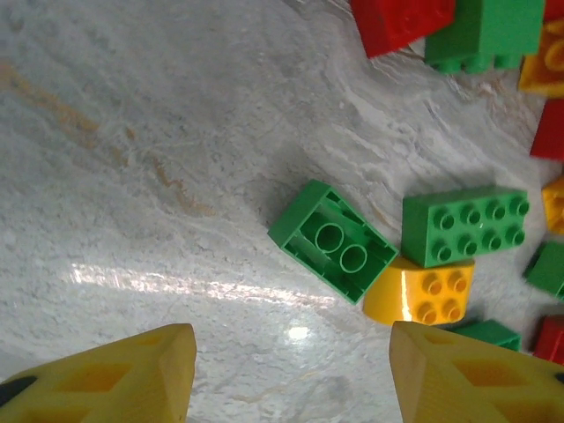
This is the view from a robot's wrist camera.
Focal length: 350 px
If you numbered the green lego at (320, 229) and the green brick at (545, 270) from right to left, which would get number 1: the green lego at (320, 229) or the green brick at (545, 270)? the green brick
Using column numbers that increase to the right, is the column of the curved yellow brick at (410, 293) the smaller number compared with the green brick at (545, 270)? yes
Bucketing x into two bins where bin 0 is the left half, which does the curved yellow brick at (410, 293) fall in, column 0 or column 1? column 1
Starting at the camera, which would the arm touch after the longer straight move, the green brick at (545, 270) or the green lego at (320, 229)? the green brick
